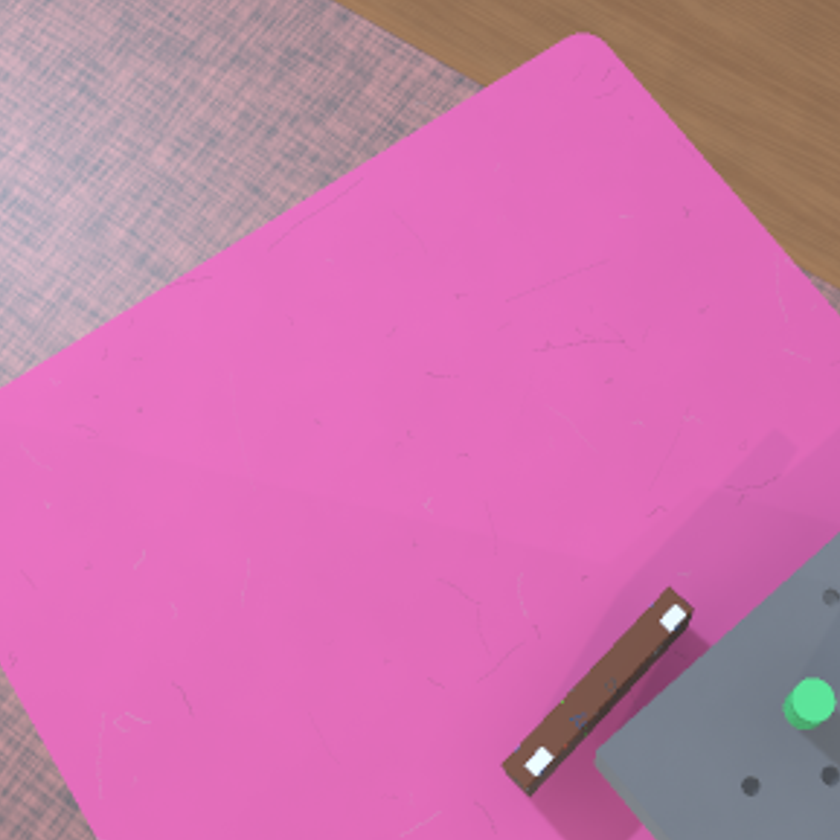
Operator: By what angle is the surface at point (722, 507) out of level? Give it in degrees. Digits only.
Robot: 0
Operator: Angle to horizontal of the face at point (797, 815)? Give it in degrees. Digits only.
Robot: 0
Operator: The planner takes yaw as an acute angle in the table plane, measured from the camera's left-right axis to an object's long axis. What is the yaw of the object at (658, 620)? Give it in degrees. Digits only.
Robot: 44
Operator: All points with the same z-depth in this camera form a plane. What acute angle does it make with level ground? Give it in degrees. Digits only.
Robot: 19
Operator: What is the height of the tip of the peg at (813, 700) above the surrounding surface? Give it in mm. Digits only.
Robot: 27
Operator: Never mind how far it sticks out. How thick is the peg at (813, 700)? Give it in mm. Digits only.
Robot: 17
